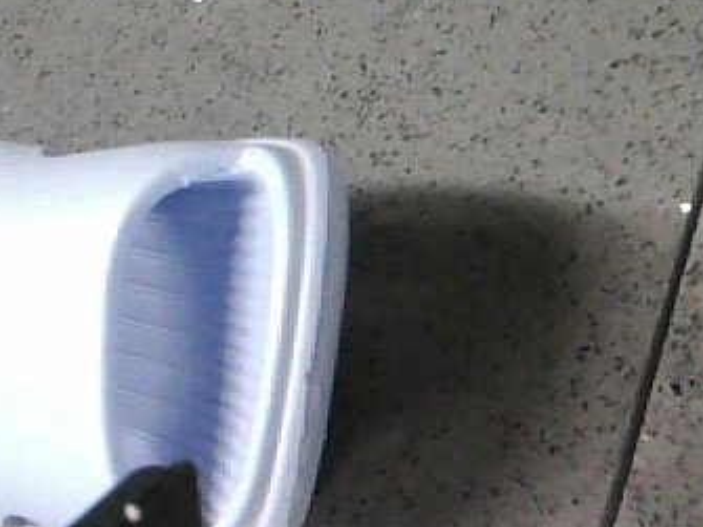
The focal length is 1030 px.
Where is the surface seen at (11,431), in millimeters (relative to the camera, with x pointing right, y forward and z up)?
(-71, 226, -35)

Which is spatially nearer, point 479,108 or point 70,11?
point 479,108

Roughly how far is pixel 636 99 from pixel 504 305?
0.209 feet

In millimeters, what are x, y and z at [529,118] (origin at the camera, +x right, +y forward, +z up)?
(49, 282, 40)

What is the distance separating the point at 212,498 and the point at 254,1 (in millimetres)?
211

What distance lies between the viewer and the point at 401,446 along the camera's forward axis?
0.27 meters

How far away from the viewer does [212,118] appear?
36.0 cm

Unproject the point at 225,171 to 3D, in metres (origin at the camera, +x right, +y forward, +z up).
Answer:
(-0.025, 0.214, 0.019)

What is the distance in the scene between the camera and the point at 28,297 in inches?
8.83

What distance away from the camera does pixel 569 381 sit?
0.25 m

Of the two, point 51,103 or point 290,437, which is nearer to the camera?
point 290,437

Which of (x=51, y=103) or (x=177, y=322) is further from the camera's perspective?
(x=51, y=103)

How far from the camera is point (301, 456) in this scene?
0.664ft

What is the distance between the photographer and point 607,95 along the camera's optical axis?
26.9 cm

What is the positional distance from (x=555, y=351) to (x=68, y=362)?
113 mm

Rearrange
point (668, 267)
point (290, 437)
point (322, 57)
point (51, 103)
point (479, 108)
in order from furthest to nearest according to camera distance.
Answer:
point (51, 103) > point (322, 57) > point (479, 108) > point (668, 267) > point (290, 437)

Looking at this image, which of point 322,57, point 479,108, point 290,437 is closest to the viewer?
point 290,437

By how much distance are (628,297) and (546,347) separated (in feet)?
0.08

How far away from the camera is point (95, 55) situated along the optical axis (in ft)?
1.36

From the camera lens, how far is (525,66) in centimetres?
28.9

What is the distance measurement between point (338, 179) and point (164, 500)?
0.11 m

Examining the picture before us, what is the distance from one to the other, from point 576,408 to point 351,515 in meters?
0.07

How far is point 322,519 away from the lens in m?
0.28
